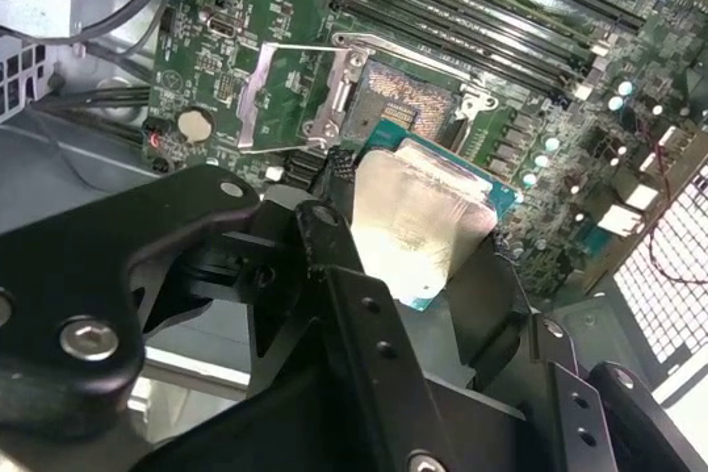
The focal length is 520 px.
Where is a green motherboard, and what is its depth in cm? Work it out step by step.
Position in the image: (535, 55)
Edges: (150, 117), (686, 117)
Apparent span = 686 - 150 = 536 px
True span ≈ 32.2 cm
Depth = focal length * true span / apparent span = 520 * 32.2 / 536 = 31.2 cm
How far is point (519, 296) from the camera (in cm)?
12.8
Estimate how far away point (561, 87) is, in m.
0.296
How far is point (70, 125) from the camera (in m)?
0.336
